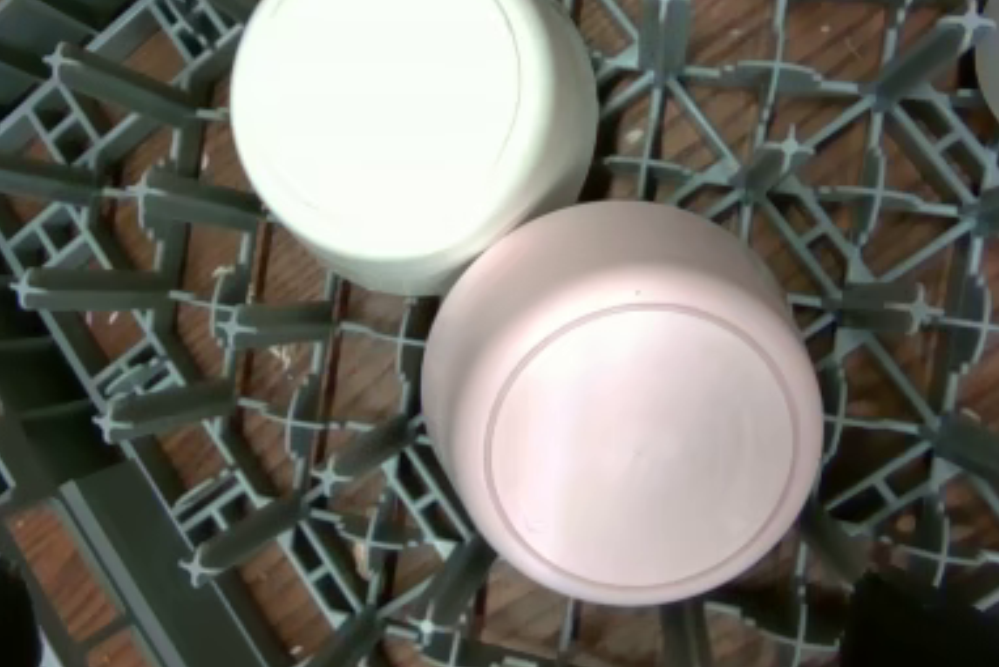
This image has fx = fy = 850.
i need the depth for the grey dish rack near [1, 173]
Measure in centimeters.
29.5 centimeters.
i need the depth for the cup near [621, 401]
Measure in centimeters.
21.7 centimeters.
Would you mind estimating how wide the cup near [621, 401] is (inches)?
3.9 inches.
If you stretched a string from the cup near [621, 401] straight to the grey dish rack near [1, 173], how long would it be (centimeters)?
22.5 centimeters.
